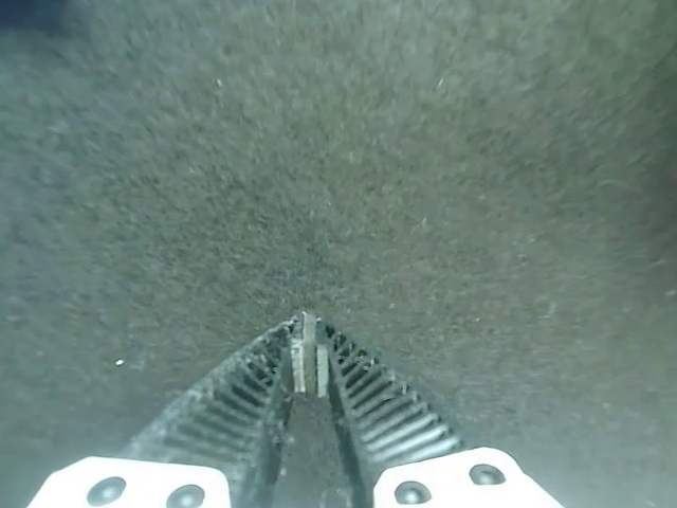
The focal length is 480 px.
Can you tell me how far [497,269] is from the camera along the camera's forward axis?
0.134 meters

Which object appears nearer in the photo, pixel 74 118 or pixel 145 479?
pixel 145 479

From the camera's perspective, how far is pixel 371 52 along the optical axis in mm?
124

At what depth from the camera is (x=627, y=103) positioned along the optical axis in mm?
128

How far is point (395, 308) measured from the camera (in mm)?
134

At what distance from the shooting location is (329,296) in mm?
133

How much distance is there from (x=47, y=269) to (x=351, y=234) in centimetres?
8.3

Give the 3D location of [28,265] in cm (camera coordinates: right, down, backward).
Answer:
(-8.7, 0.3, -12.9)

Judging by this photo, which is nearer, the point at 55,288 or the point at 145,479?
the point at 145,479

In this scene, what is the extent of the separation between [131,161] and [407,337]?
3.48 inches

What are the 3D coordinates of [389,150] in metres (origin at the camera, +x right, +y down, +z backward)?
(0.010, -0.028, -0.128)

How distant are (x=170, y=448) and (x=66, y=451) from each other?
7.8cm

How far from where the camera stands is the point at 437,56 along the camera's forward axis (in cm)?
12.4

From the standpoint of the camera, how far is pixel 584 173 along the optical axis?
0.131m

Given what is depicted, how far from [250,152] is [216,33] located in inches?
1.20

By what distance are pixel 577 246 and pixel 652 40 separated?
2.25 inches

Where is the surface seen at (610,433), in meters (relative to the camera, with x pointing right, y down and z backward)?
(0.077, 0.053, -0.142)

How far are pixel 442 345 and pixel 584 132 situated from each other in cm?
7.0

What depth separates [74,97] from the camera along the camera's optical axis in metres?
0.123

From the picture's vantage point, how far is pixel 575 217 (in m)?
0.132

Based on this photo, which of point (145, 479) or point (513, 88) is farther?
point (513, 88)
